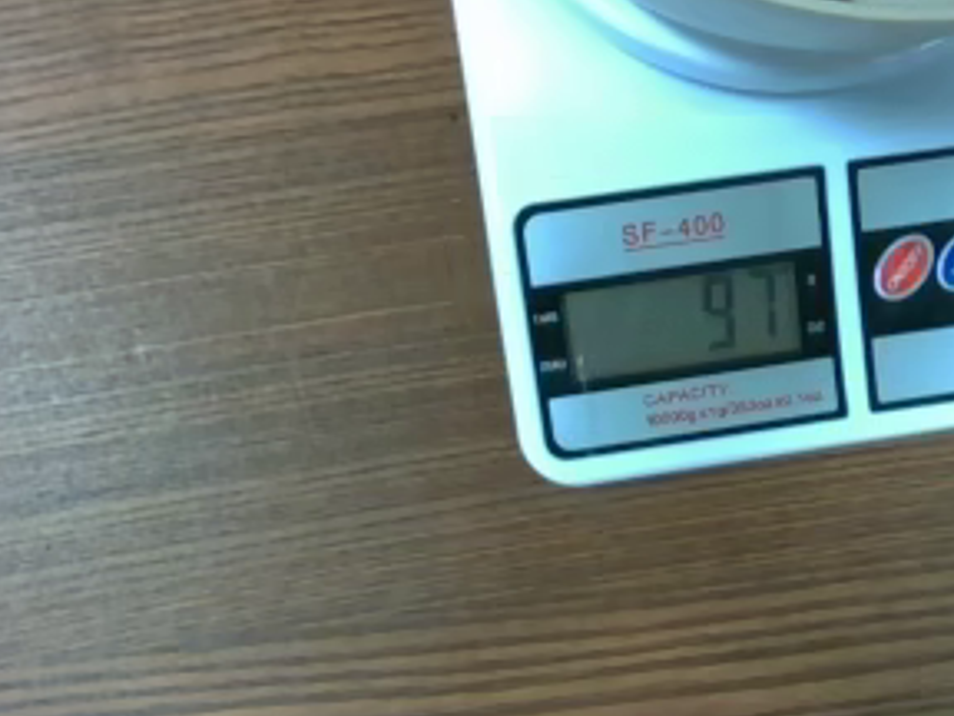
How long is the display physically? approximately 0.05 metres
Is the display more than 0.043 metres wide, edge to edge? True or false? false
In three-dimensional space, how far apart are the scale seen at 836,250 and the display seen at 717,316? approximately 0.03 metres
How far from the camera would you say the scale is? approximately 0.24 metres
